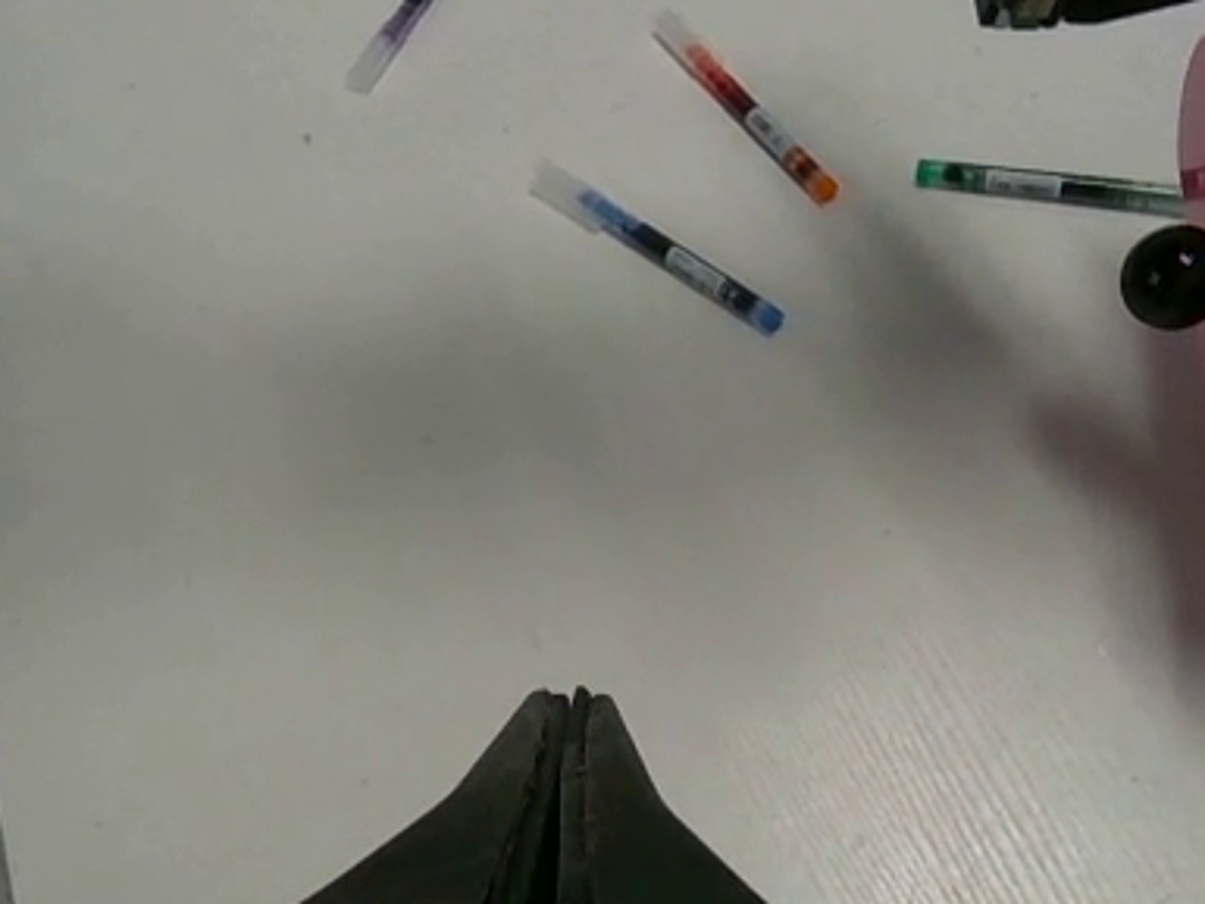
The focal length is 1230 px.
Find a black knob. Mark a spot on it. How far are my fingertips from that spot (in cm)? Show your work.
Where the fingertips would meet: at (571, 724), depth ≈ 14.9 cm
Black knob: at (1175, 270), depth ≈ 35.3 cm
Forward = object depth - fingertip depth = 35.3 - 14.9 = 20.4 cm
Right of the fingertips ≈ 16.6 cm
Down from the fingertips ≈ -10.8 cm
Distance = √(forward² + right² + down²) = √(20.4² + 16.6² + (-10.8)²) = 28.4 cm
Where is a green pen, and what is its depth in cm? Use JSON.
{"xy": [1118, 195], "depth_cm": 48.8}
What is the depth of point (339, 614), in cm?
47.1
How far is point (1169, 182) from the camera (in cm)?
49.3
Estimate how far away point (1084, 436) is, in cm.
44.8
